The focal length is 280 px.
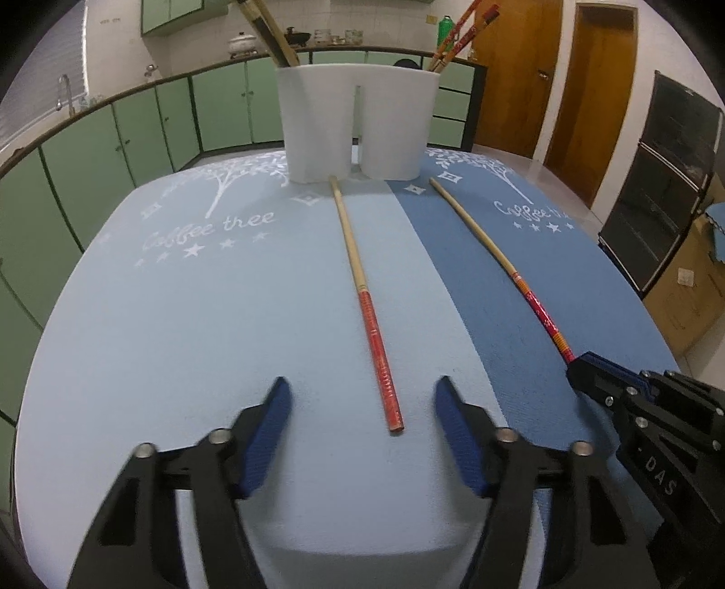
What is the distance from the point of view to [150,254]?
7.12 inches

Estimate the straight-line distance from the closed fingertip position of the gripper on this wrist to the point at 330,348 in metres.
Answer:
0.022

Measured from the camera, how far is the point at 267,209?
219 millimetres

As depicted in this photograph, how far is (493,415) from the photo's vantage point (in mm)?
115

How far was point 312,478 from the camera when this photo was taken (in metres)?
0.097

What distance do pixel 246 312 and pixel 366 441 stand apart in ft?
0.315

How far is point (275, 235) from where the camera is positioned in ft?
0.639

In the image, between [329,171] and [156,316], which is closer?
[156,316]

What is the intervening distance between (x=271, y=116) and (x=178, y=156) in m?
0.727

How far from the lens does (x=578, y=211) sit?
1.461 metres

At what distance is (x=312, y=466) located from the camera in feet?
0.328

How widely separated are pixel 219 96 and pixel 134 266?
210.1 centimetres

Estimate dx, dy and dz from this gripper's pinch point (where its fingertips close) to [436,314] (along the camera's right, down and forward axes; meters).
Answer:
(0.042, -0.031, 0.023)

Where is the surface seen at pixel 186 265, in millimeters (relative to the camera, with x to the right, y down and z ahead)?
(-129, -30, 172)

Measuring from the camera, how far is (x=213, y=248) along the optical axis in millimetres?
185

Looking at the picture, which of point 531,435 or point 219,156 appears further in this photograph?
point 219,156

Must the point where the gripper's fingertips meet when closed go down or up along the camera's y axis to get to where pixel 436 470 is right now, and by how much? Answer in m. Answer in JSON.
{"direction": "down", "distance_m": 0.034}

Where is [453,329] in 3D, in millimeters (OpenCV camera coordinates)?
(50, 12, 148)

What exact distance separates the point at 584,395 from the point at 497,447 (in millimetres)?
104

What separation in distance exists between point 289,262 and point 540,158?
10.019ft

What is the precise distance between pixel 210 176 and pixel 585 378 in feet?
1.314

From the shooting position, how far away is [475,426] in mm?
80

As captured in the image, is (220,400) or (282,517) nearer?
(282,517)

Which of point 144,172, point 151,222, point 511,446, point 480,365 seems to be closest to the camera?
point 511,446

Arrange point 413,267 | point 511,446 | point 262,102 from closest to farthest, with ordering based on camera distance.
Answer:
point 511,446, point 413,267, point 262,102

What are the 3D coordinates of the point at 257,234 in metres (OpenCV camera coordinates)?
(-0.080, -0.055, 0.196)

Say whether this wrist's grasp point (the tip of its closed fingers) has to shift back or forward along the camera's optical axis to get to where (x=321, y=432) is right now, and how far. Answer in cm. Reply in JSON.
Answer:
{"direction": "back", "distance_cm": 2.1}
